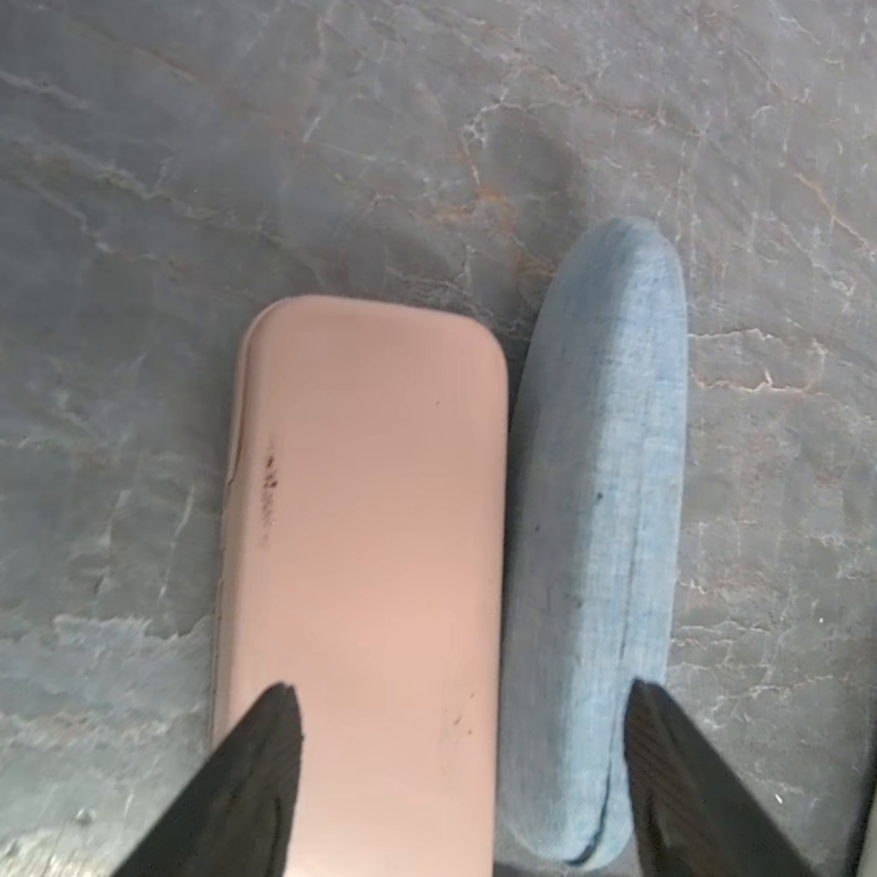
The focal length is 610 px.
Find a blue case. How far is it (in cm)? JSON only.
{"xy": [596, 434], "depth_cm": 15.1}
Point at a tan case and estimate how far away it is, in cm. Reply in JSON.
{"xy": [360, 586], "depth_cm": 14.7}
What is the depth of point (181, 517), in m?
0.157
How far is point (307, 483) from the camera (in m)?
0.143
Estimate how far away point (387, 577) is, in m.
0.150
